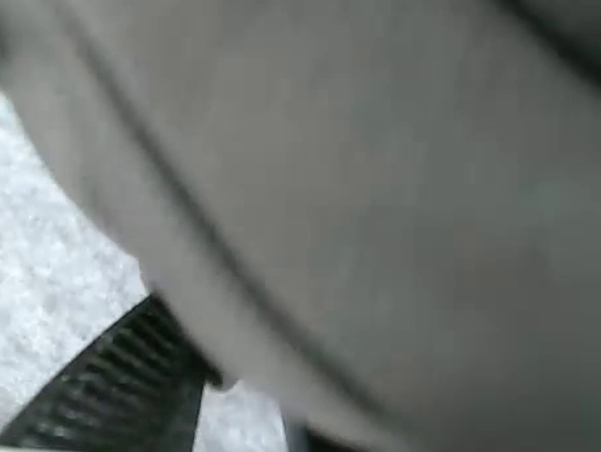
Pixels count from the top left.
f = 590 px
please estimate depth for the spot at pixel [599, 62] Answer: 7.8 cm
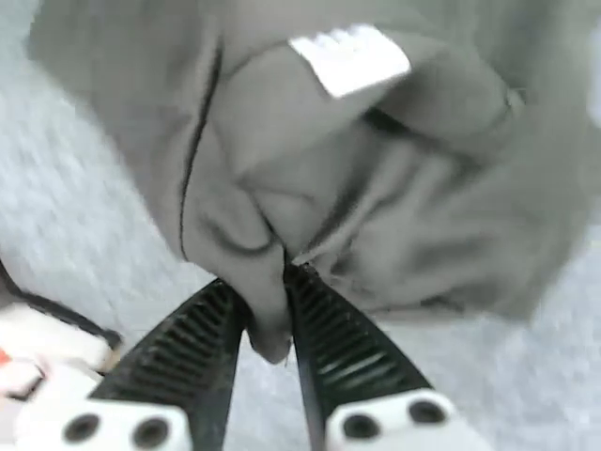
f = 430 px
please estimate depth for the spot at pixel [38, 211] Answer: 20.3 cm
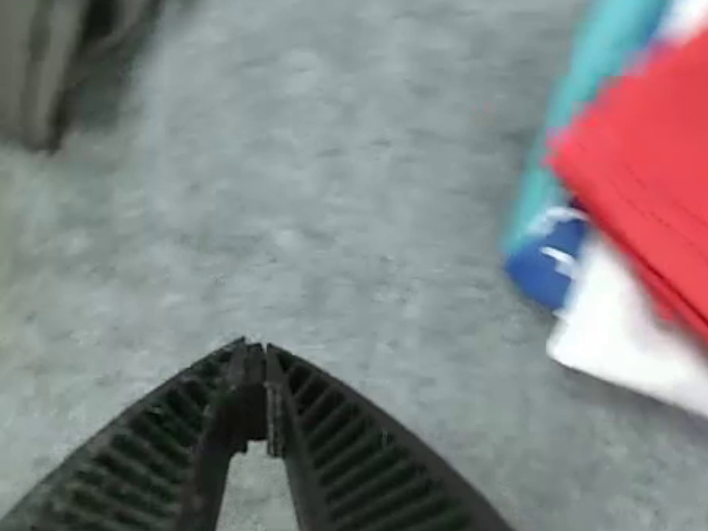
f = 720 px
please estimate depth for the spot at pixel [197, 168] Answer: 23.5 cm
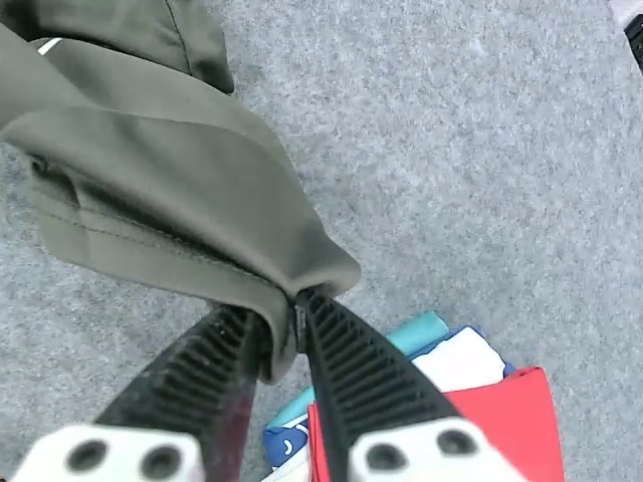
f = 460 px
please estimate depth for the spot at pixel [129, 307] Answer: 27.3 cm
